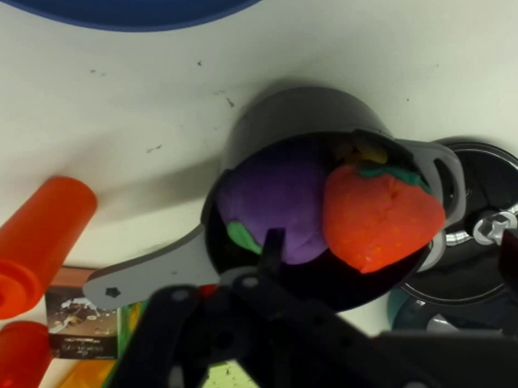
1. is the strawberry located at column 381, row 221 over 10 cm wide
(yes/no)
No.
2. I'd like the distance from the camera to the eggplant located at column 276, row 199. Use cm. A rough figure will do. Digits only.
19
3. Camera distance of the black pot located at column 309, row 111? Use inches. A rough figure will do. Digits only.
8
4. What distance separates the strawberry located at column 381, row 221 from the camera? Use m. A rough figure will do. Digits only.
0.17
